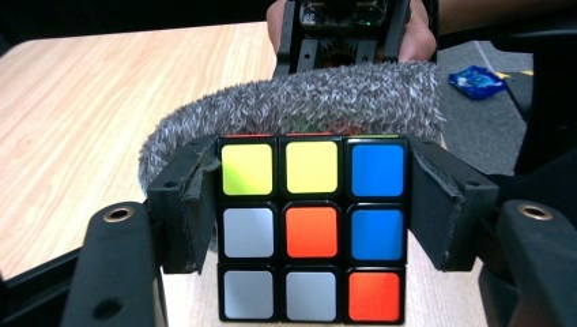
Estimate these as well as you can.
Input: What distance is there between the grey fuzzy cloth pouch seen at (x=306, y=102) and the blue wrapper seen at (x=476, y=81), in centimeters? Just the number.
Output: 155.4
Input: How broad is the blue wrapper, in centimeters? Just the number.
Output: 20.0
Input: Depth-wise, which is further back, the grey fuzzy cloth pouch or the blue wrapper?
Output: blue wrapper
